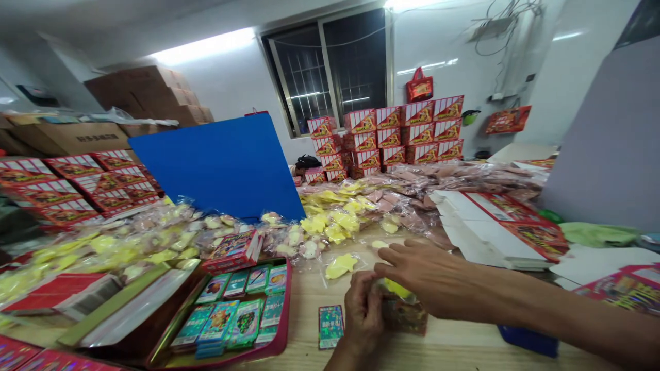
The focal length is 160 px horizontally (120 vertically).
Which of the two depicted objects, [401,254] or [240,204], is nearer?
[401,254]

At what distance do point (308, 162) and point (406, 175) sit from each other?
36.61 inches

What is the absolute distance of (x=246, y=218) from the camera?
2.658 ft

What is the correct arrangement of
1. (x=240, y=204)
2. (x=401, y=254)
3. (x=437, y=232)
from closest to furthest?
(x=401, y=254)
(x=437, y=232)
(x=240, y=204)

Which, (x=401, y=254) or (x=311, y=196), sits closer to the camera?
(x=401, y=254)

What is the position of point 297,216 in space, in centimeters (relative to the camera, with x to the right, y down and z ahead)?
(-12.5, 18.6, 74.9)

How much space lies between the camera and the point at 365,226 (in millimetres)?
683

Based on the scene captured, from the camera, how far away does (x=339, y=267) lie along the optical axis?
0.48 metres

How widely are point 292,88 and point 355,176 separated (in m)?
2.13

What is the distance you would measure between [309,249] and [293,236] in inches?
3.62

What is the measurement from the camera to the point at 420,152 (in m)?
1.08

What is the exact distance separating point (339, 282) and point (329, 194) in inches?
18.60

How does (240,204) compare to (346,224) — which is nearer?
(346,224)

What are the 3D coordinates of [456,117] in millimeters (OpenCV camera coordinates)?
(803, -562, 989)

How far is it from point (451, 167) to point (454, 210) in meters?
0.38

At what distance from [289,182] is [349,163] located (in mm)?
905

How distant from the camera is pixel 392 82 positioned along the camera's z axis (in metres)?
1.89

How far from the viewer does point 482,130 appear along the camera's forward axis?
2.26 meters

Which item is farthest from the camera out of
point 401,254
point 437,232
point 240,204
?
point 240,204

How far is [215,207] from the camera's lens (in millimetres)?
808

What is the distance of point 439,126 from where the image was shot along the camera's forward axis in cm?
103.0

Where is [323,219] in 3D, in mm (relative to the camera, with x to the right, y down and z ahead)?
(-5, 192, 703)

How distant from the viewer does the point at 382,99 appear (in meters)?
2.40
